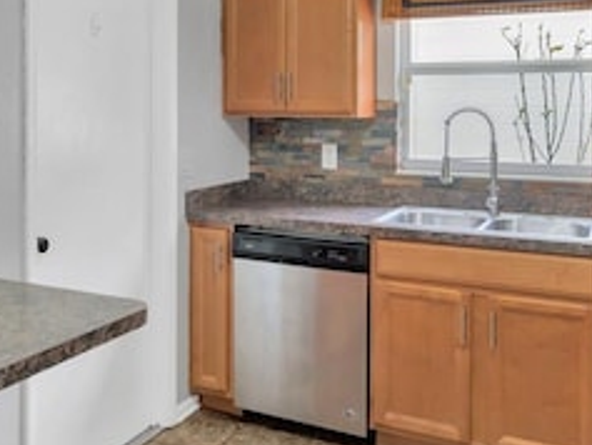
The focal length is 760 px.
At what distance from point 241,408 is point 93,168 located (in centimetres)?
126

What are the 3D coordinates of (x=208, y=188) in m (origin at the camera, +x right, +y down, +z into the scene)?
(-0.41, -0.16, 3.50)

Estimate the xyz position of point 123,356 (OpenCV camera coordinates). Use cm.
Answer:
(-71, 53, 318)

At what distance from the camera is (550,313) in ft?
9.45

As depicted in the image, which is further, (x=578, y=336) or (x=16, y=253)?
(x=578, y=336)

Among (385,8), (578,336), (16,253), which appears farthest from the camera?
(385,8)

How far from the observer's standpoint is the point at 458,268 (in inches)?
117

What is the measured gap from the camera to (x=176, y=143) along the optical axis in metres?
3.22

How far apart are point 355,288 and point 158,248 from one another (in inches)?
33.4

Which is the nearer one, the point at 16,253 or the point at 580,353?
the point at 16,253

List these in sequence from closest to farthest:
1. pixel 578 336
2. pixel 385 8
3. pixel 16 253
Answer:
pixel 16 253
pixel 578 336
pixel 385 8

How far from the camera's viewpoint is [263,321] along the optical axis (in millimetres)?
3302

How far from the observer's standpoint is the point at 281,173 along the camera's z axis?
381cm

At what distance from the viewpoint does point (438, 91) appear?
3544 millimetres

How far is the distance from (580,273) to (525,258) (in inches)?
7.2

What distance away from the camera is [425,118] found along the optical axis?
11.8ft

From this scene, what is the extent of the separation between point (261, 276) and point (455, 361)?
83cm

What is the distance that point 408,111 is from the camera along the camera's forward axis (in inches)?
142

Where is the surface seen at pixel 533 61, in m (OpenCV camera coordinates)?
(1.02, -0.71, 3.36)

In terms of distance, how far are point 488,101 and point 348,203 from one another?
2.59 ft

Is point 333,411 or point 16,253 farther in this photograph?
point 333,411

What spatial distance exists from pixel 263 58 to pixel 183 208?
0.79 meters

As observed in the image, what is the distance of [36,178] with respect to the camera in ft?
8.03
